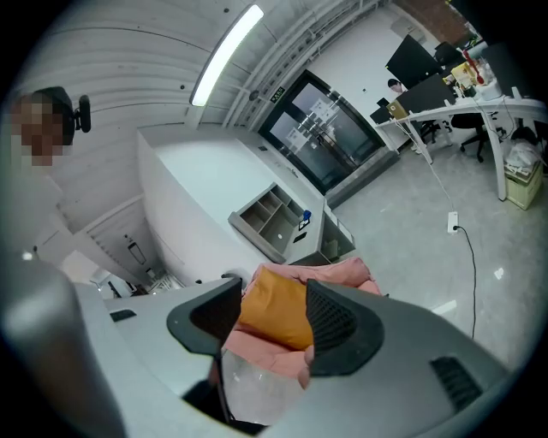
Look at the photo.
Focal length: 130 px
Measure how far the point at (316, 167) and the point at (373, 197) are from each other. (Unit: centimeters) 158
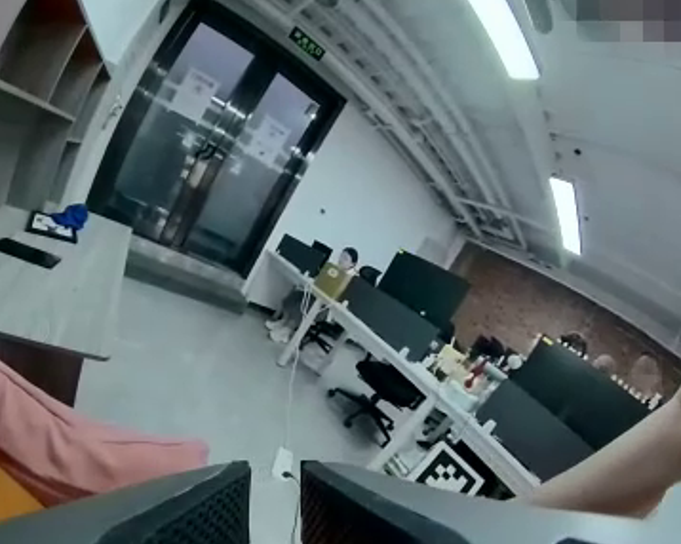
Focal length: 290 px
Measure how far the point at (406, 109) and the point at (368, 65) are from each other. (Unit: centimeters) 64
